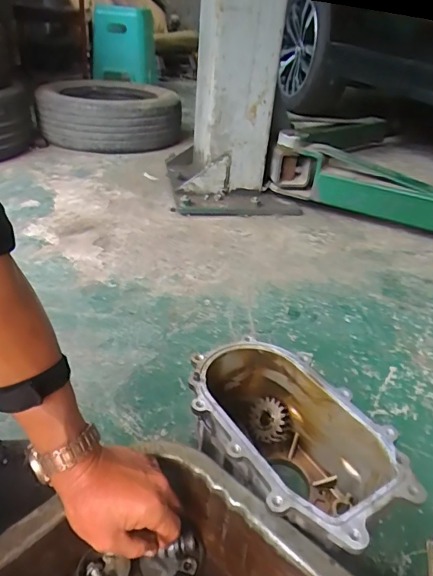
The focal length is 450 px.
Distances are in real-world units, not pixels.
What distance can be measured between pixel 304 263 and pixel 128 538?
2.426ft

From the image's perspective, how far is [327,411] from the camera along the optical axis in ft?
1.737

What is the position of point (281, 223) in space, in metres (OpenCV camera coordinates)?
(0.172, -0.170, 1.179)

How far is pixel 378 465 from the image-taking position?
476 mm

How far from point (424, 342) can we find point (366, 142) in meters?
1.279

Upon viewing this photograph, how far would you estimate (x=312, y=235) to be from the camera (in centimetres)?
115.6

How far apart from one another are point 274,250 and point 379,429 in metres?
0.639

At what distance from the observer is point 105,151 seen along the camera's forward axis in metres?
1.582

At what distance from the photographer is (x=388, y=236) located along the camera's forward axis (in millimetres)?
1184

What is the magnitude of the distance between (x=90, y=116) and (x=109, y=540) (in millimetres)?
1350

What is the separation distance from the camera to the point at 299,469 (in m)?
0.565

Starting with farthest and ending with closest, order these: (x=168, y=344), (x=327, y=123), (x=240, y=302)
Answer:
(x=327, y=123), (x=240, y=302), (x=168, y=344)

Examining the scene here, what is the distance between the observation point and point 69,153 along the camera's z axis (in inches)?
61.04

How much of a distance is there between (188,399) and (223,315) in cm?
22.6

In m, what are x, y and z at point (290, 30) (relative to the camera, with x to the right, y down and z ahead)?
(0.294, -1.028, 1.781)

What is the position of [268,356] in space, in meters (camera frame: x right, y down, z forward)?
(0.068, 0.090, 0.585)

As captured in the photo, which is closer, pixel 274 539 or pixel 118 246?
pixel 274 539

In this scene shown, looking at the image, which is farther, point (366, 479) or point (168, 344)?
point (168, 344)

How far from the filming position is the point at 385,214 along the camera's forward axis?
1167 mm

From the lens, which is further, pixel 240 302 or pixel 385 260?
pixel 385 260

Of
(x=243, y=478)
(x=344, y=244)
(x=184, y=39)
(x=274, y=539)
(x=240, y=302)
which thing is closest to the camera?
(x=274, y=539)

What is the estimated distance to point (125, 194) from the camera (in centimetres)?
126.8

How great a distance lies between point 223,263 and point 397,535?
2.053 feet
